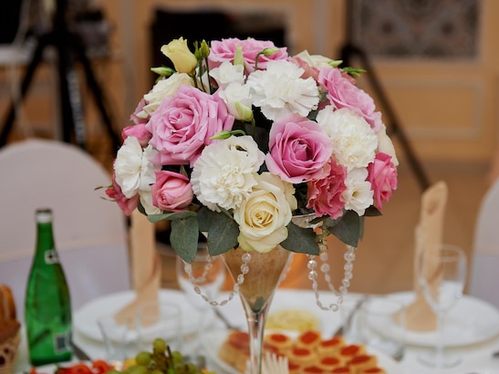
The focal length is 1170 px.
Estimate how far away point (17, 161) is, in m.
2.343
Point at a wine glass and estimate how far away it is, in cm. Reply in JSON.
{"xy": [441, 293], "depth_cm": 183.9}
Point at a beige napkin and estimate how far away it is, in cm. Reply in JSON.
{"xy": [423, 242], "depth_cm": 195.2}
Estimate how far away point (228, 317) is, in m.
2.007
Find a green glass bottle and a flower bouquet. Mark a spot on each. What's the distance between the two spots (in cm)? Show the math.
Green glass bottle: at (46, 300), depth: about 188.5 cm
Flower bouquet: at (254, 150), depth: about 144.1 cm
Difference in the image plane: about 41.4 cm
Depth difference = 188.5 - 144.1 = 44.4 cm
Straight-line distance = sqrt(difference in the image plane^2 + depth difference^2) = sqrt(41.4^2 + 44.4^2) = 60.7 cm
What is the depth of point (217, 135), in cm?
142.9
